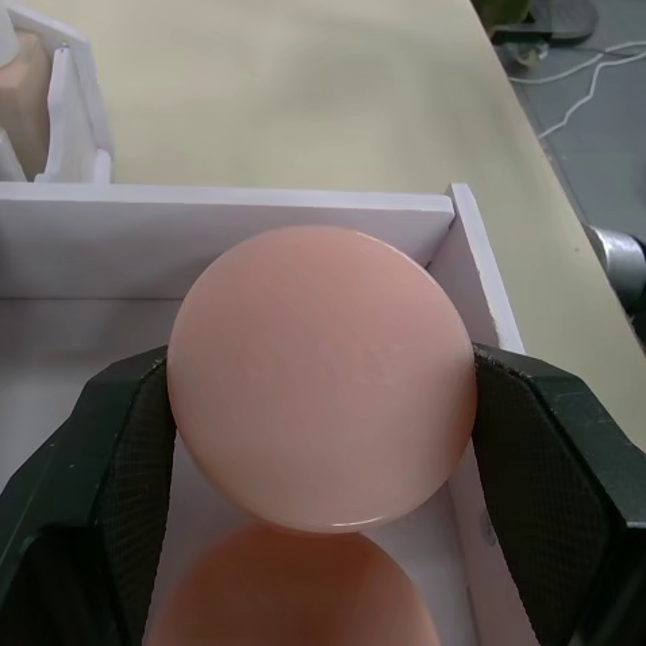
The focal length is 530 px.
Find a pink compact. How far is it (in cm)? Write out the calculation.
Pixel: (322, 361)
Opposite edges: (168, 379), (473, 379)
Apparent size = 473 − 168 = 305 px
True size ≈ 5.3 cm
Depth = focal length × true size ÷ apparent size = 530 × 5.3 ÷ 305 = 9.2 cm
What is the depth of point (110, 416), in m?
0.073
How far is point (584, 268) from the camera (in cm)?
26.1
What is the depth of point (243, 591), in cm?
9.2
